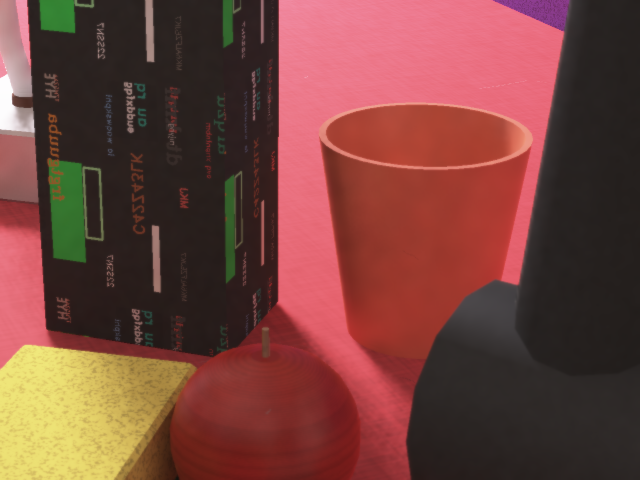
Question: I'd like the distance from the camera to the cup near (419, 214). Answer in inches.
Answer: ~25.4 inches.

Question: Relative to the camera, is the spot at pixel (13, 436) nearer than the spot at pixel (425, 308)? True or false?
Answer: True.

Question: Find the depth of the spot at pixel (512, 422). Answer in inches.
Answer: ~14.2 inches.

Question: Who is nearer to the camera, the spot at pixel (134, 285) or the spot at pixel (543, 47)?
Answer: The spot at pixel (134, 285).

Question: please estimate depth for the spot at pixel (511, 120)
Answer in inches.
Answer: ~27.4 inches.

